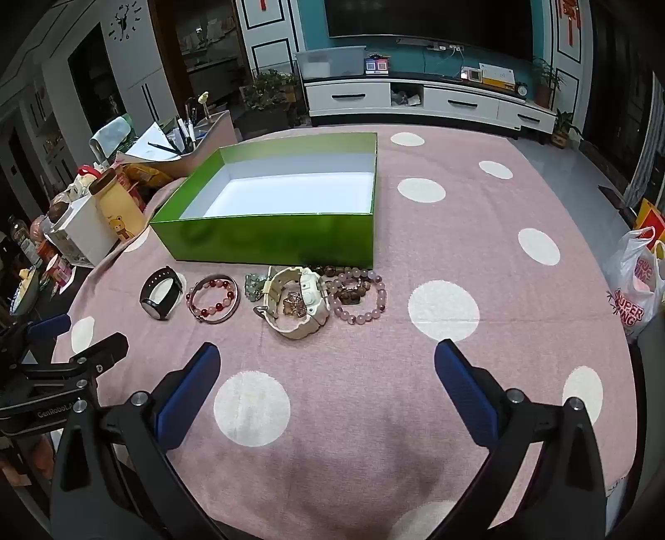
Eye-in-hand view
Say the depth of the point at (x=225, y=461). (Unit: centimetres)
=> 15.7 cm.
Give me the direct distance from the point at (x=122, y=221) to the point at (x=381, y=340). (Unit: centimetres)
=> 46.9 cm.
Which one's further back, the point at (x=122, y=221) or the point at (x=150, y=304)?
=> The point at (x=122, y=221).
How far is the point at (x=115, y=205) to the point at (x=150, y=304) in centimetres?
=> 25.2 cm.
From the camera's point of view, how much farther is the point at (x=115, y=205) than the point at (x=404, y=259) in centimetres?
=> 5.7 cm.
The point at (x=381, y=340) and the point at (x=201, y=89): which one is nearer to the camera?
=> The point at (x=381, y=340).
